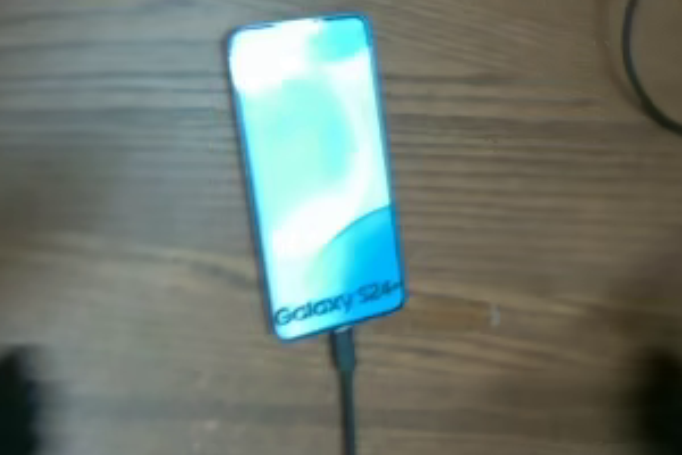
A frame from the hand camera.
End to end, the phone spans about 0.156 m.
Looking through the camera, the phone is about 0.368 m away.
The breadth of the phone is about 0.075 m.
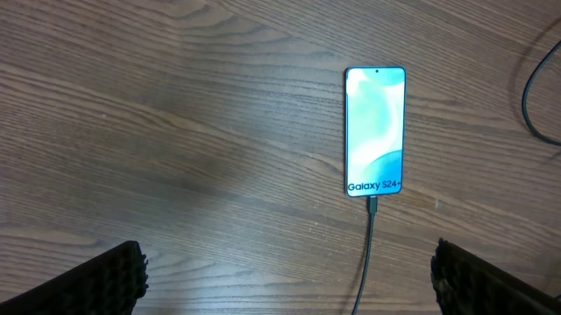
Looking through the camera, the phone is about 0.335 m away.
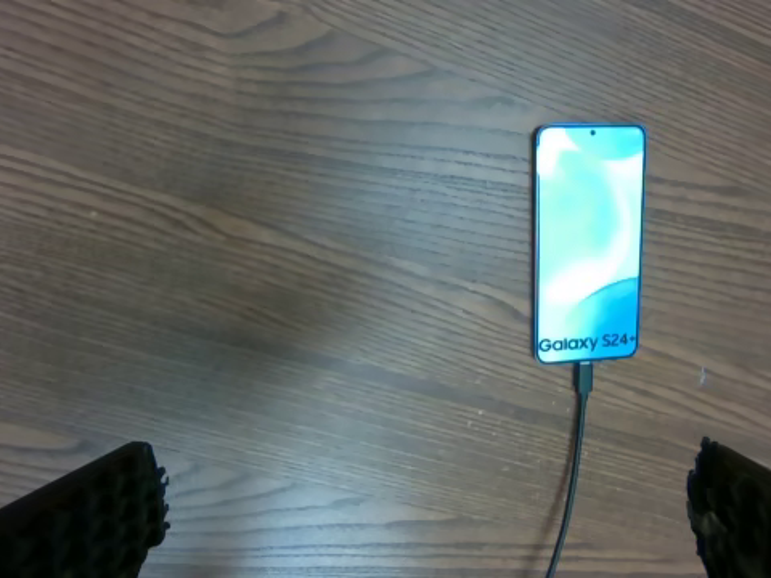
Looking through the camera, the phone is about 0.335 m away.
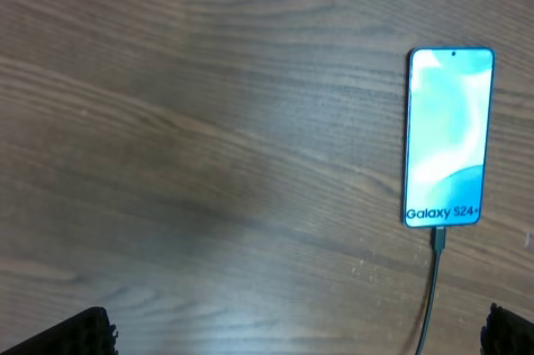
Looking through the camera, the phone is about 0.308 m away.
